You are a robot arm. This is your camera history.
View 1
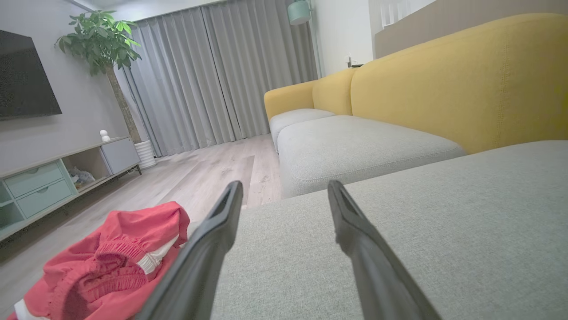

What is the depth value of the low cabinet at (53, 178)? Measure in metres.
Somewhere near 1.6m.
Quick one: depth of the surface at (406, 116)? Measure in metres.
I'd say 1.0m.
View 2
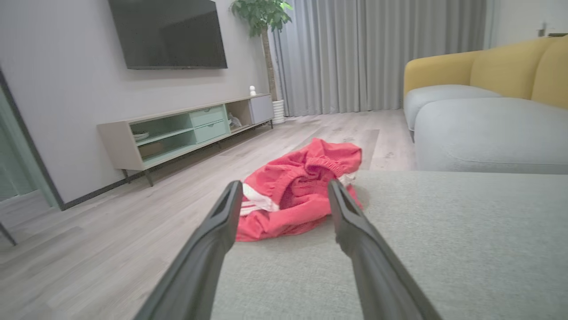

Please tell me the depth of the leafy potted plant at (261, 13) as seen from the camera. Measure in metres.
About 2.8m.
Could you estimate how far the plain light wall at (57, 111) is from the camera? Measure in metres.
Looks like 1.4m.
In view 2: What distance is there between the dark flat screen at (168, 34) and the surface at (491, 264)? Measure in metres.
My estimate is 2.5m.
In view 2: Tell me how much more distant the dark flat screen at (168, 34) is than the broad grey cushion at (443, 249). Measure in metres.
The gap is 1.7m.
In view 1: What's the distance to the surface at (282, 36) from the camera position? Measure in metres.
It's roughly 3.3m from the lens.
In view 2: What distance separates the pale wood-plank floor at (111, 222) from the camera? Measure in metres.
Maybe 1.2m.
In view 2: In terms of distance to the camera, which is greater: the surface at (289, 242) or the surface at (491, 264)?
The farther one is the surface at (289, 242).
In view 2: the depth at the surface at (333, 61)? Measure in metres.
Roughly 3.4m.
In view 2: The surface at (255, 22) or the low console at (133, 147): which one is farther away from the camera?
The more distant is the surface at (255, 22).
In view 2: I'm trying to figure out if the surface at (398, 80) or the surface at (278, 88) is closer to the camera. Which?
It looks like the surface at (398, 80) is nearer.
